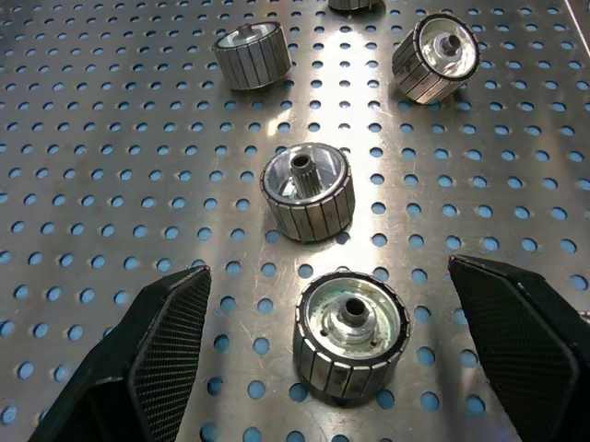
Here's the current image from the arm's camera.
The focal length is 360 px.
Could a parallel gripper set to 20 mm close around the roller @ [350, 336]?
no

Find the depth of the roller @ [350, 336]. Answer in millimeters. Reply in plain English.
Somewhere near 107 mm.

